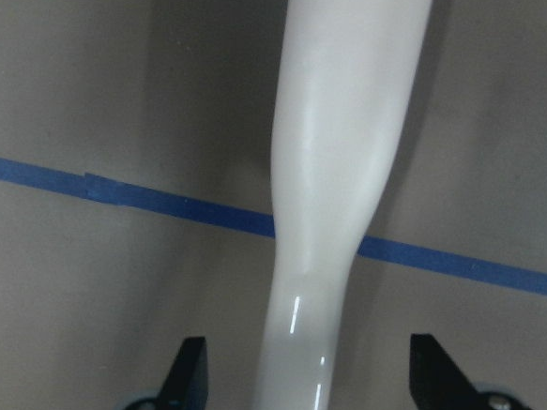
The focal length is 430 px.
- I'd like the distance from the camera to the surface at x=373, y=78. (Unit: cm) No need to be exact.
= 12
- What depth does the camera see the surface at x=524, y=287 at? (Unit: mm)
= 190
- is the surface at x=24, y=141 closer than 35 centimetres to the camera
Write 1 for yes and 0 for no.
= 1
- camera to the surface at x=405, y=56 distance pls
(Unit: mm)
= 119
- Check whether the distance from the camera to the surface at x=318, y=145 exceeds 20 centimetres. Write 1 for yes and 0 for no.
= 0
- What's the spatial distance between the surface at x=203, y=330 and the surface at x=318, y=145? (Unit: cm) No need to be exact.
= 12
